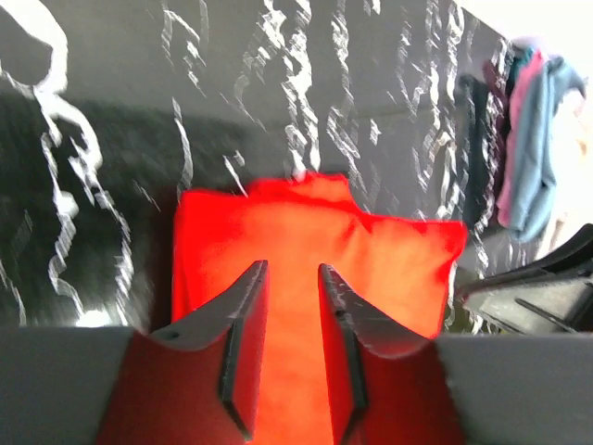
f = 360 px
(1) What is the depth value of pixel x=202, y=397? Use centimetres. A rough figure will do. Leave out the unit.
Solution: 5
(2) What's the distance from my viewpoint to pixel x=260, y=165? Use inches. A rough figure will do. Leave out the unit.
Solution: 8
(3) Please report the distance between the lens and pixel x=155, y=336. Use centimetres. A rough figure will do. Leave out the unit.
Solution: 7
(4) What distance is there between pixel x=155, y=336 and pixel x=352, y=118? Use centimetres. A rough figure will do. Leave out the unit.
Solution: 22
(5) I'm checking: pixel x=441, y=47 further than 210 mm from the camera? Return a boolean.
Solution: True
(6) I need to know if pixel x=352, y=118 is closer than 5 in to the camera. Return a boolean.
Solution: False
